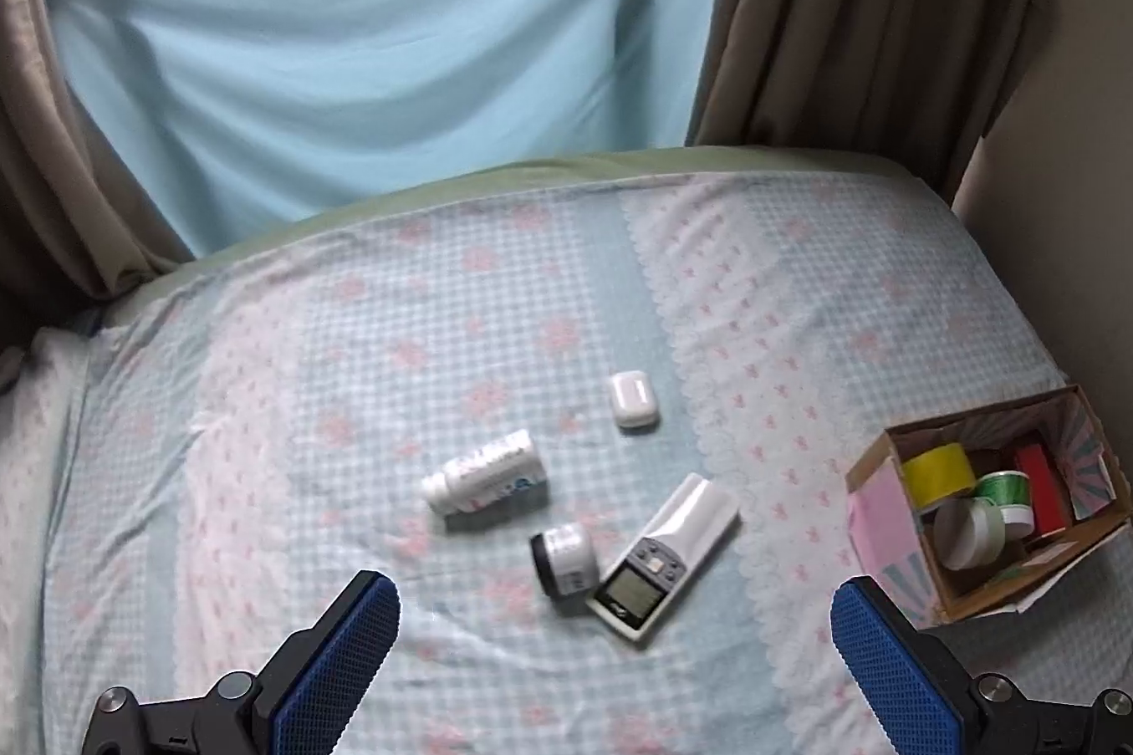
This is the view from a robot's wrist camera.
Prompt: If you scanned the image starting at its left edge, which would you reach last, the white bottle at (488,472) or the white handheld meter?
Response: The white handheld meter

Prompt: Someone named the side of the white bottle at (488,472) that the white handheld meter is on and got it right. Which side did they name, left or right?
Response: Right

